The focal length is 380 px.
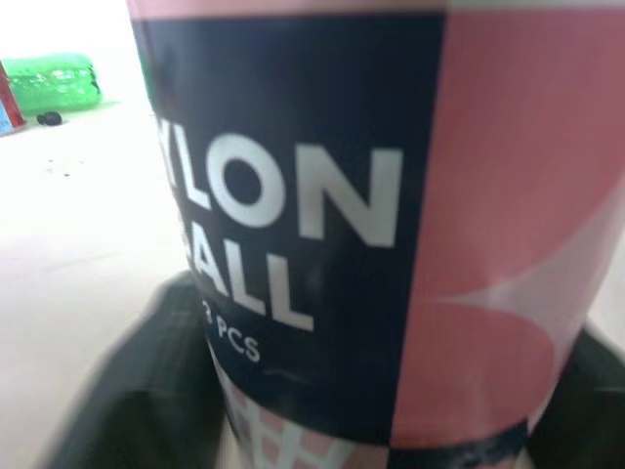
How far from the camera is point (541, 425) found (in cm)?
6.5

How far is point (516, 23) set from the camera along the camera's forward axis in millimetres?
33

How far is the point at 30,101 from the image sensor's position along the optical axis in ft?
1.320

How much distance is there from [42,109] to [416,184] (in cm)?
50.3

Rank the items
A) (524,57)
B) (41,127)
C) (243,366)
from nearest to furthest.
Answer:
(524,57)
(243,366)
(41,127)

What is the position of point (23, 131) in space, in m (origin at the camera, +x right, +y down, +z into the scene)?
(-0.276, -0.099, 0.358)

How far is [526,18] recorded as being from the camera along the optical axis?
3.3cm

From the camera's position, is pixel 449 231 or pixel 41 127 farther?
pixel 41 127

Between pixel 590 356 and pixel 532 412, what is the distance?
0.014 meters

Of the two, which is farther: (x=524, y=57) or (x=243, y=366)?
(x=243, y=366)

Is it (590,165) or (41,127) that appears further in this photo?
(41,127)

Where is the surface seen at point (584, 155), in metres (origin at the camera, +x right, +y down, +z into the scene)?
(0.029, -0.009, 0.042)

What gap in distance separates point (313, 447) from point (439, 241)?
0.122 feet

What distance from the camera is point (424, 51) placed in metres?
0.034

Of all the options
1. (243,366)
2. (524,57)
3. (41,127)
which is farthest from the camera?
(41,127)

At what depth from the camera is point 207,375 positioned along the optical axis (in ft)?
0.210

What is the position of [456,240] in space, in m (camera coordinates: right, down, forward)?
(0.016, 0.001, 0.043)

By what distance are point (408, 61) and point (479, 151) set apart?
0.012 meters

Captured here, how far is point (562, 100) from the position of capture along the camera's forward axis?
38 mm

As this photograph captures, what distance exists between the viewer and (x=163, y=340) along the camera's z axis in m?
0.061

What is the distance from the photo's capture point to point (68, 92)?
428 millimetres
